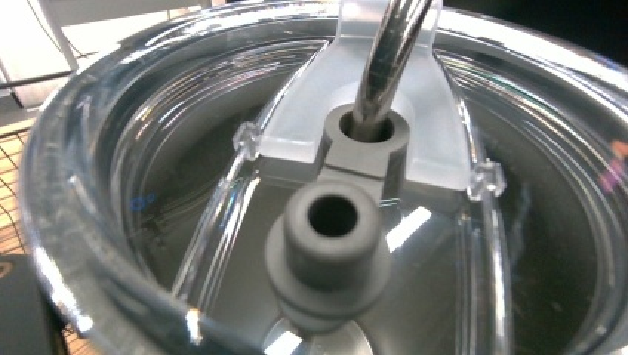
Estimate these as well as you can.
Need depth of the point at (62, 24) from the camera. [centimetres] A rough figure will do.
144 centimetres.
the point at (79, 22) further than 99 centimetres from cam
Yes.
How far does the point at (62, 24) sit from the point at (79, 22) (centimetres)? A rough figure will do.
7 centimetres.
